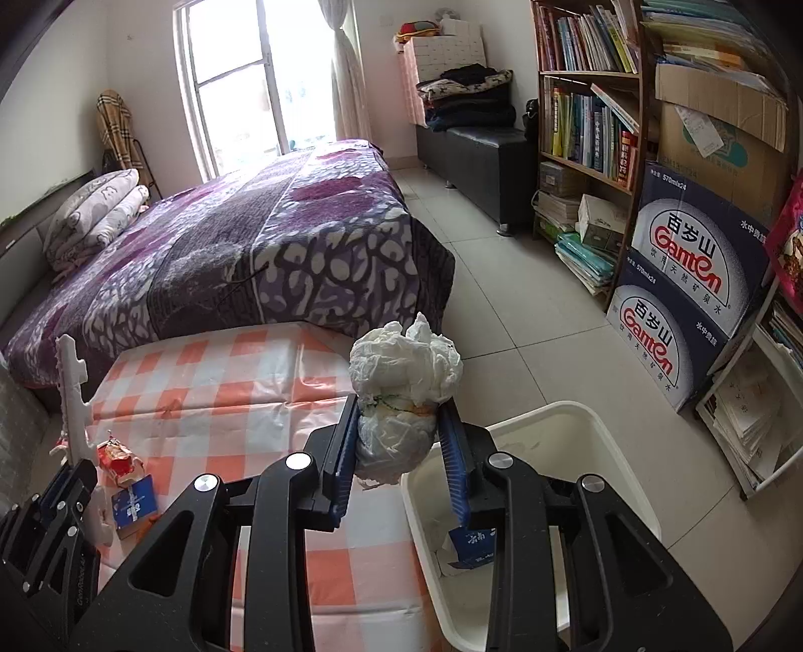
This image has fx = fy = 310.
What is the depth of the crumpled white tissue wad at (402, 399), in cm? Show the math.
True span ≈ 3.3 cm
Edge pixels: (357, 401), (451, 397)
Span in the image = √((451 - 357)² + (401 - 397)²) = 94 px
Distance = focal length × true span / span in the image = 310 × 3.3 / 94 = 10.9 cm
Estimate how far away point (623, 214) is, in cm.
70.0
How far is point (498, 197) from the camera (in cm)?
104.4
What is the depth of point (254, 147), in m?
2.036
